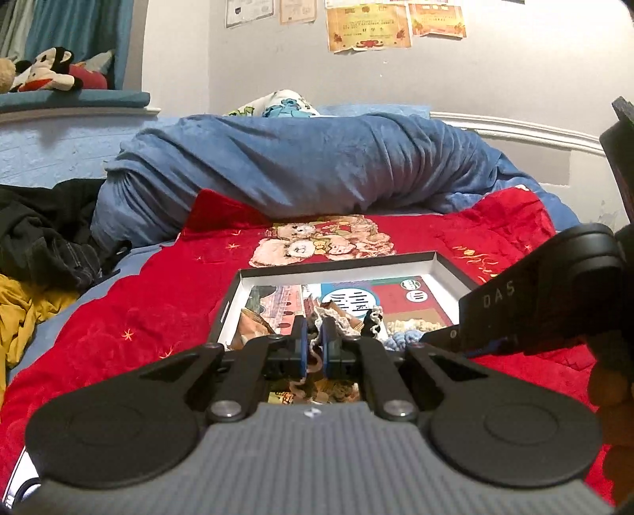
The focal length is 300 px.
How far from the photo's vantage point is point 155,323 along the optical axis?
1.128 ft

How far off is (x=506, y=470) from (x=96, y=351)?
0.39 meters

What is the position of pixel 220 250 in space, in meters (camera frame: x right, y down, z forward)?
(-0.195, -0.003, 0.601)

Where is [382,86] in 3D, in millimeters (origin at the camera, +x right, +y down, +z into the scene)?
(303, -726, 1124)

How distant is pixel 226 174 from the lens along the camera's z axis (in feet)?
2.22

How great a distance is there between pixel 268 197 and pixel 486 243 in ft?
1.72

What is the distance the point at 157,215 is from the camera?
679 millimetres

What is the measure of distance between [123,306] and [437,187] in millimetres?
838

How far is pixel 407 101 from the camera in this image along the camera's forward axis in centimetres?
111.8

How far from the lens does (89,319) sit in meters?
0.32

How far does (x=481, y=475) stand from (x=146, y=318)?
1.353 ft

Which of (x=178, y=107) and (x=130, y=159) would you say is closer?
(x=130, y=159)

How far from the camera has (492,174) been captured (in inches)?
31.28

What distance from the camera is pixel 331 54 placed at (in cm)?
112.8

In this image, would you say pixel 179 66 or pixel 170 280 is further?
pixel 179 66

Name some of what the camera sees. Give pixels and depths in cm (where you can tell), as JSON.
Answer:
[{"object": "rolled blue blanket", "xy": [317, 166], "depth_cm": 70.3}, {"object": "light blue scrunchie", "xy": [404, 336]}, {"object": "shallow black box", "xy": [337, 266], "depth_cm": 45.2}]

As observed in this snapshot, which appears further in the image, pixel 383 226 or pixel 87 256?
pixel 383 226

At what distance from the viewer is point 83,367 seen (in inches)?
9.48
